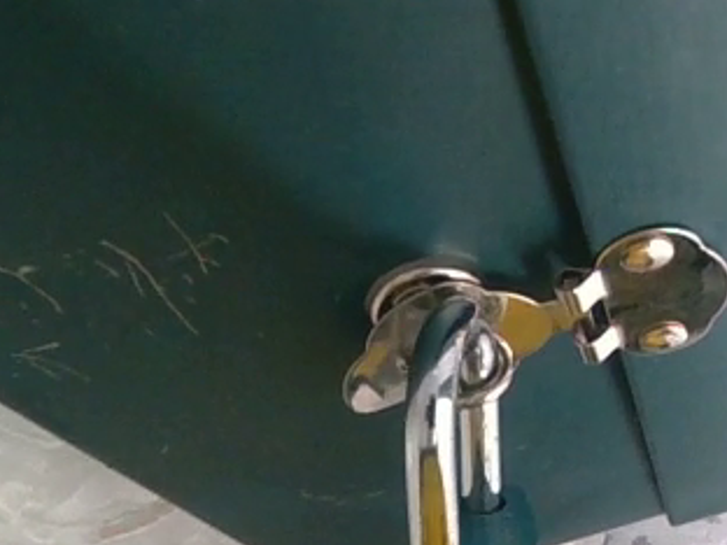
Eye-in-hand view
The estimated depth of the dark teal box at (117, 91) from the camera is 0.069 metres.
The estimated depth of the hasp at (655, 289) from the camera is 0.080 metres.
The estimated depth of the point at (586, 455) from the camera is 0.118 metres.
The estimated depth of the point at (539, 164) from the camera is 0.071 metres.
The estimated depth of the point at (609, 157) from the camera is 0.070 metres.
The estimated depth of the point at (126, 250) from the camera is 0.083 metres.
